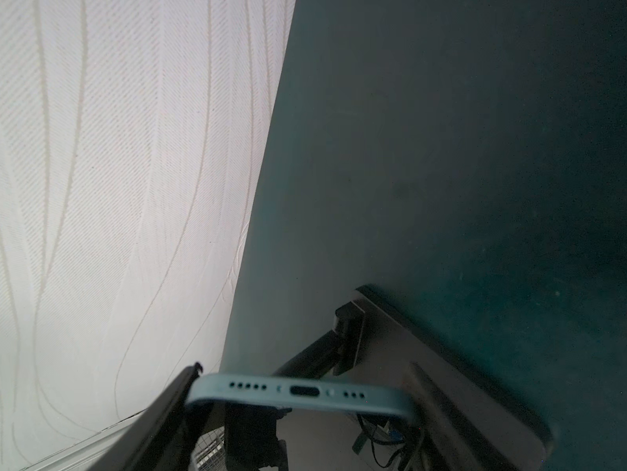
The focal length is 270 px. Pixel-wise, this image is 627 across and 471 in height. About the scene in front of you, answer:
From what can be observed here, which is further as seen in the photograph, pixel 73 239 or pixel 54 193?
pixel 73 239

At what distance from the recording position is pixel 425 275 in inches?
5.98

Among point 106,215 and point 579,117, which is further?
point 106,215

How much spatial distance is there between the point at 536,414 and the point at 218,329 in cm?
51.7

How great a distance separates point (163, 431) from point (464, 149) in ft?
0.486

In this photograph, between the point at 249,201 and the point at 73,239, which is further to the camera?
the point at 249,201

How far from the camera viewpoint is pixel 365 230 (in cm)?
18.2

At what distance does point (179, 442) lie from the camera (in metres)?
0.079

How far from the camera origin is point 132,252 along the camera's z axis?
0.288 m

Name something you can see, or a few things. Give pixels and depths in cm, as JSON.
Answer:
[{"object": "phone", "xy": [299, 392], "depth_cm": 7.5}]

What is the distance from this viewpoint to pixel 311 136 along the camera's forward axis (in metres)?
0.212

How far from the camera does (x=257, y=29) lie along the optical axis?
0.212 meters

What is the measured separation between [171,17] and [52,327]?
13.32 inches

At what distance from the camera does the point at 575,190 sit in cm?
9.8

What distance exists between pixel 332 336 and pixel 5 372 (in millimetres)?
410

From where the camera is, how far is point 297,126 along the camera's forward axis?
0.224 m

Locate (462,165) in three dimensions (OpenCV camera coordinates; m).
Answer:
(0.069, -0.031, 0.127)

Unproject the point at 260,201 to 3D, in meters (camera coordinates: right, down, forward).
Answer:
(-0.061, -0.037, 0.304)
